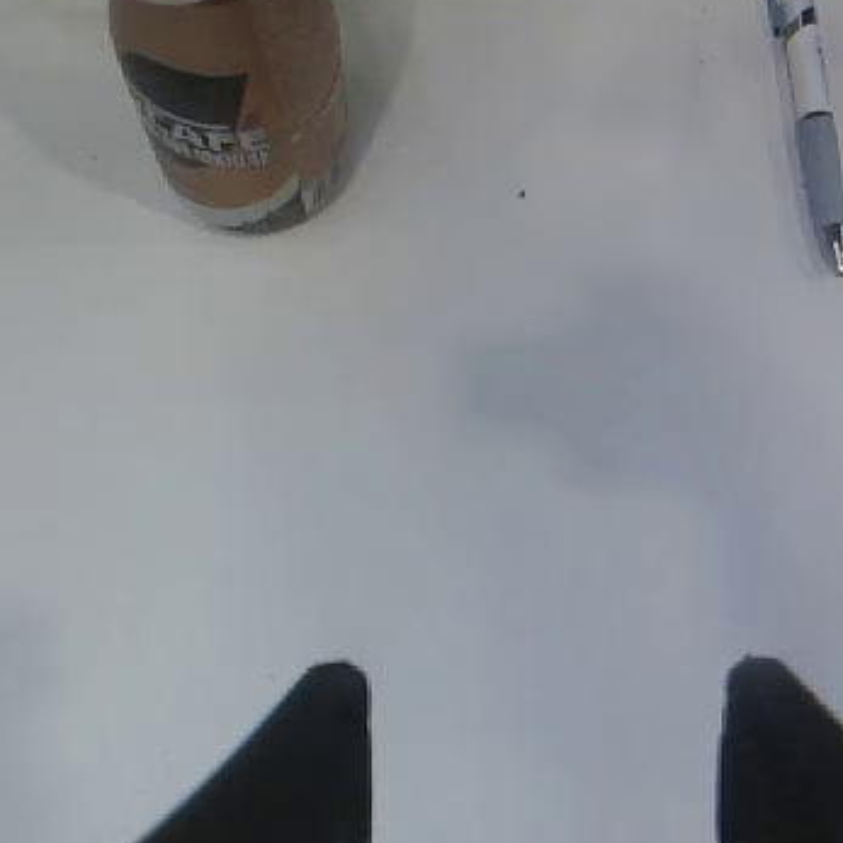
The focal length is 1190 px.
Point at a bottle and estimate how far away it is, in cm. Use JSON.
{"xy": [224, 32], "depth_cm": 28.1}
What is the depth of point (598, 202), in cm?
38.8
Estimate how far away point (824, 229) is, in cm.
38.5
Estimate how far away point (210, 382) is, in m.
0.358
